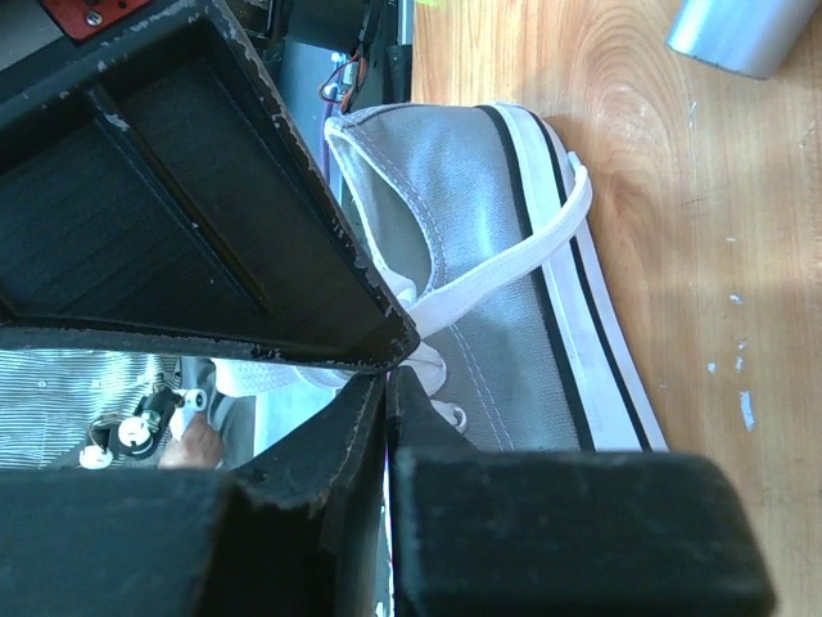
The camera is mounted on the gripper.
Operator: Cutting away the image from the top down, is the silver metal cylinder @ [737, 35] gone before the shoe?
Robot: yes
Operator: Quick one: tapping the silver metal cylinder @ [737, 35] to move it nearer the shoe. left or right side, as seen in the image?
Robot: right
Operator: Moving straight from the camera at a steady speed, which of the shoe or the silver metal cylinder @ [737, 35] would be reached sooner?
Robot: the silver metal cylinder
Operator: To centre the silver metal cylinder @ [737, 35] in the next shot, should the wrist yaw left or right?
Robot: right
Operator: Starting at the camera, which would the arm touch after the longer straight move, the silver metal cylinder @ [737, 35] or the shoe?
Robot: the shoe
